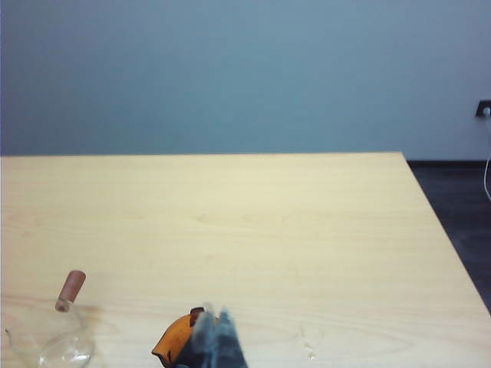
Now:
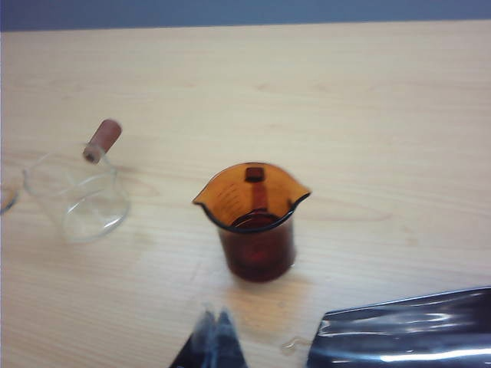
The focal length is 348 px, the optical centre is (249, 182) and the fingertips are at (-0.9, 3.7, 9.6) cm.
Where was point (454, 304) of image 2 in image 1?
out of view
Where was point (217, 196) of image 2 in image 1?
[170, 343]
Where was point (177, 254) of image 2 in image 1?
out of view
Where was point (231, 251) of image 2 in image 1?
out of view
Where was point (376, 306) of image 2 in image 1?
out of view
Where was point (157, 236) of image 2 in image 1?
out of view
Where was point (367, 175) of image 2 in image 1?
[282, 300]
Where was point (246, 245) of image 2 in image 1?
out of view
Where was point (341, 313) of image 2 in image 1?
out of view
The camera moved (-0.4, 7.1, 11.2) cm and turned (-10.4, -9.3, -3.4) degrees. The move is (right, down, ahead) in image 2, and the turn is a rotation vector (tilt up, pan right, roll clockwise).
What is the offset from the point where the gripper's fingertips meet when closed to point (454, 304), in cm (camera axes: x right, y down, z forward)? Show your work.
In image 1: out of view, so can't triangulate
Estimated depth ≈ 19.5 cm
Right of the camera = (x − centre x) × depth / focal length = (454 − 249) × 19.5 / 348 = 11.5 cm
Down from the camera = (y − centre y) × depth / focal length = (304 − 182) × 19.5 / 348 = 6.8 cm
From the fingertips = (right, down, depth) − fingertips = (11.5, 6.8, 19.5) − (-0.9, 3.7, 9.6) = (12.4, 3.1, 9.9) cm
If I closed now, would that point be between the fingertips? no
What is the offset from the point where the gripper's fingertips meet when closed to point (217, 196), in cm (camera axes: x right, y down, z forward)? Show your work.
In image 1: (170, 343)
Lens distortion: small
Corrected for the turn = (170, 343) rotated by (10.4, 9.3, 3.4) degrees = (224, 266)
Disparity in y = 266 − 196 = 70 px
Pixels from centre = 266 − 182 = 84 px
Depth = (focal length × move down − pixels from centre × move ahead) / disparity = (348 × 7.1 − 84 × 11.2) / 70 = (2470.8 − 940.8) / 70 = 1530 / 70 = 21.9 cm
Right of the camera = (x − centre x) × depth / focal length = (217 − 249) × 21.9 / 348 = -2.0 cm
Down from the camera = (y − centre y) × depth / focal length = (196 − 182) × 21.9 / 348 = 0.9 cm
From the fingertips = (right, down, depth) − fingertips = (-2.0, 0.9, 21.9) − (-0.9, 3.7, 9.6) = (-1.1, -2.8, 12.3) cm
If I closed now, would that point be between the fingertips? no
